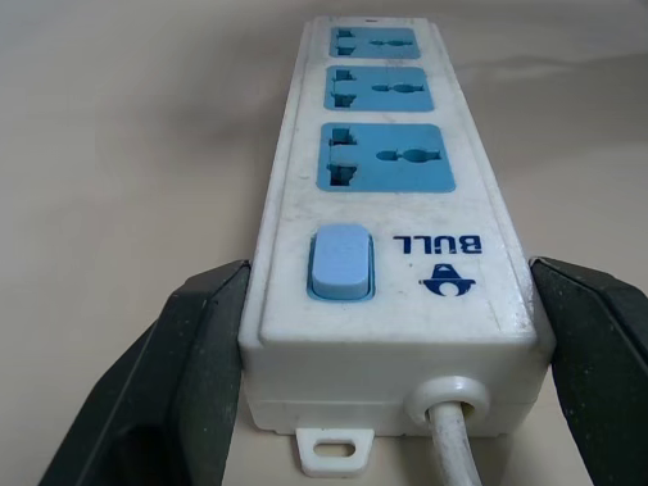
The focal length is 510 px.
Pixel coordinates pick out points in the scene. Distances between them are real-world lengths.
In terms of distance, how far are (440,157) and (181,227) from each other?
84 millimetres

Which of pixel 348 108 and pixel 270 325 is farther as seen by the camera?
pixel 348 108

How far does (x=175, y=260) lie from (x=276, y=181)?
0.154ft

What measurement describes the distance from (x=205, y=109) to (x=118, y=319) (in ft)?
0.372

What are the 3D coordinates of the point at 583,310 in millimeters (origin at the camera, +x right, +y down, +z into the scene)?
(41, 11, 79)

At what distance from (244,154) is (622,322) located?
15.1 cm

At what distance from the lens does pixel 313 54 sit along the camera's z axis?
0.613ft

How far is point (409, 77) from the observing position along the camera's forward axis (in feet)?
0.554

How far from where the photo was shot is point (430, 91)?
0.161 metres

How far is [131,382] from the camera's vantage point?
66 mm

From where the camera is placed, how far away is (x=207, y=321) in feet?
0.249

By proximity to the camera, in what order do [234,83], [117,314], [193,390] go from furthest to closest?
[234,83] > [117,314] > [193,390]

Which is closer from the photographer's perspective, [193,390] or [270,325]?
[193,390]

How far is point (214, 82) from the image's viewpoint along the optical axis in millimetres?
236

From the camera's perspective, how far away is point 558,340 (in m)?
0.086

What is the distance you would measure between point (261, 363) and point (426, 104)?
0.098 m

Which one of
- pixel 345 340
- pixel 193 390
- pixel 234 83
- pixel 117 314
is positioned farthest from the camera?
pixel 234 83

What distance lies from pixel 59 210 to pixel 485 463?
5.93 inches

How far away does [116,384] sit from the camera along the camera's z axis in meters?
0.066

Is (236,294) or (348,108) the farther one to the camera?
(348,108)

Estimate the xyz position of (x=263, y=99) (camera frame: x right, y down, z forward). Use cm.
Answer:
(-2.6, -6.4, 22.5)

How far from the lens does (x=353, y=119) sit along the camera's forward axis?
147 millimetres

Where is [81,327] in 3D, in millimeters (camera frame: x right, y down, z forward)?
(-64, 22, 135)
